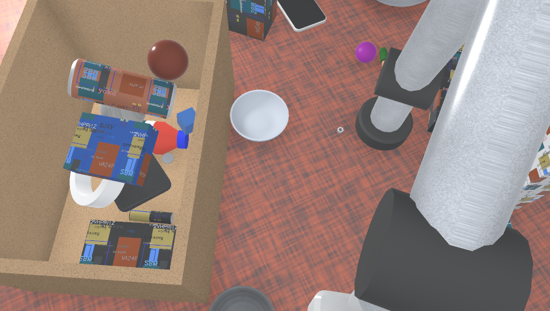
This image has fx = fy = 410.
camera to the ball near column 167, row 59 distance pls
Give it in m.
0.547 meters.
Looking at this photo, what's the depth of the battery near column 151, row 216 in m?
0.633 meters.
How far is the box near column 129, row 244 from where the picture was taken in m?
0.551 meters.
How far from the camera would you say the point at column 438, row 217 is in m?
0.225 meters.
